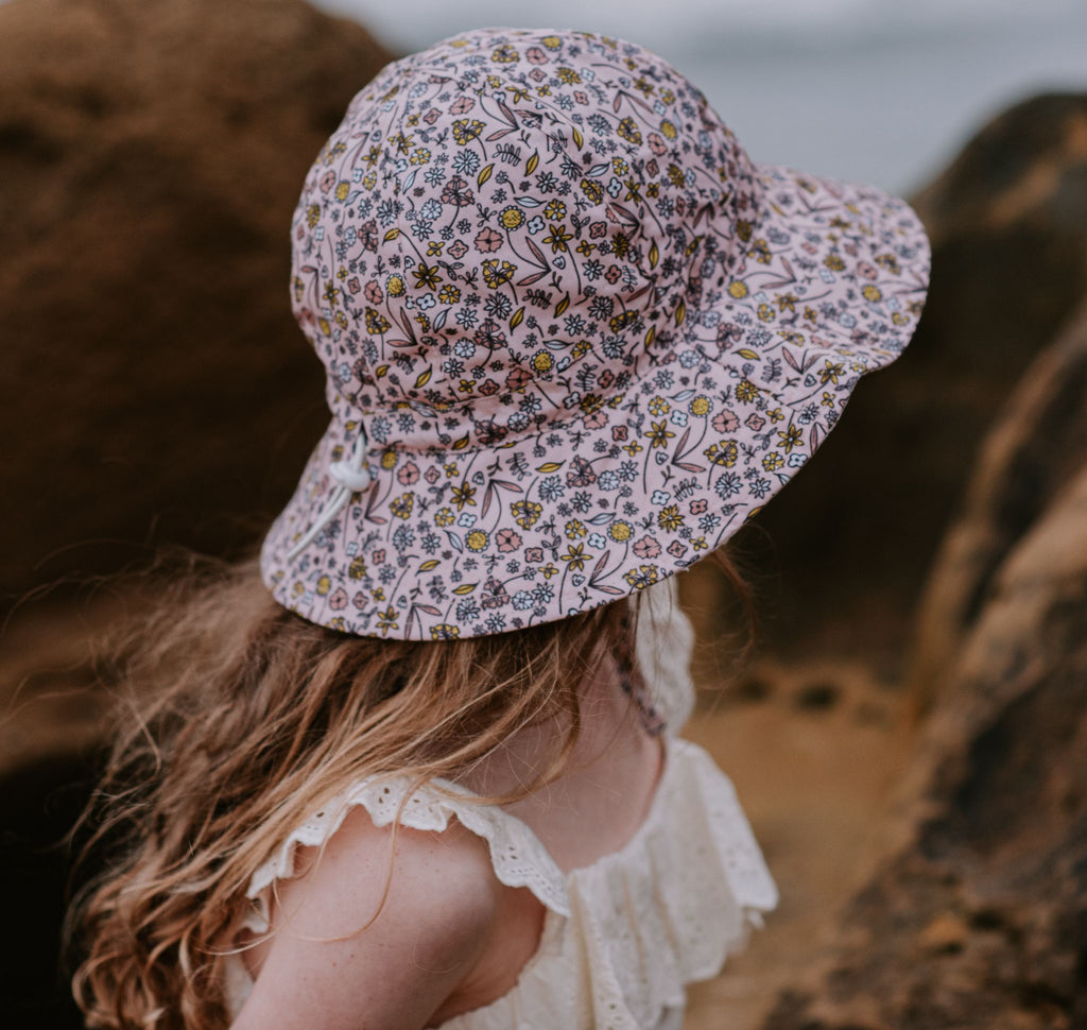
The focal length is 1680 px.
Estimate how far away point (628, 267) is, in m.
0.647
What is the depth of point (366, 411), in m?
0.679
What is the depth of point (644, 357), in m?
0.666
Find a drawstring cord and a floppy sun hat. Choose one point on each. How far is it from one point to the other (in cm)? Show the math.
Drawstring cord: pixel (346, 487), depth ≈ 67.9 cm
Floppy sun hat: pixel (559, 332), depth ≈ 64.5 cm
Gap across the image ≈ 10.4 cm
Depth gap = 67.9 − 64.5 = 3.4 cm
Distance = √(gap across the image² + depth gap²) = √(10.4² + 3.4²) = 10.9 cm
